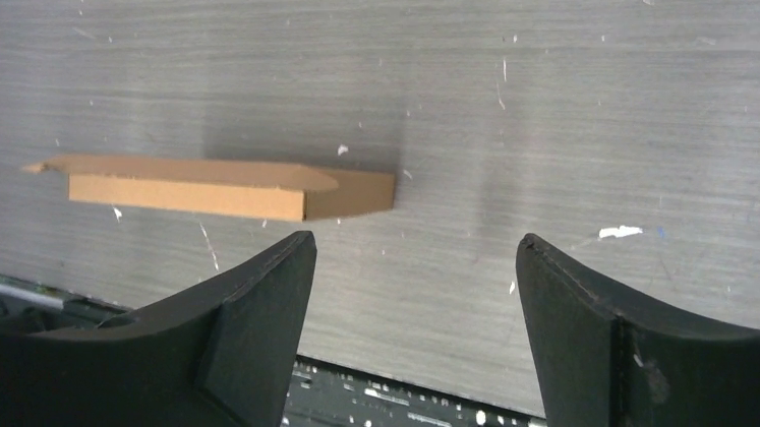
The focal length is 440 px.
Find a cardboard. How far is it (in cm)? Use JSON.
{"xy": [238, 188], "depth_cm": 25.8}
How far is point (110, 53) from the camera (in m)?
0.472
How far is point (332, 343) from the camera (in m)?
0.396
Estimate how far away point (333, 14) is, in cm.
38.9
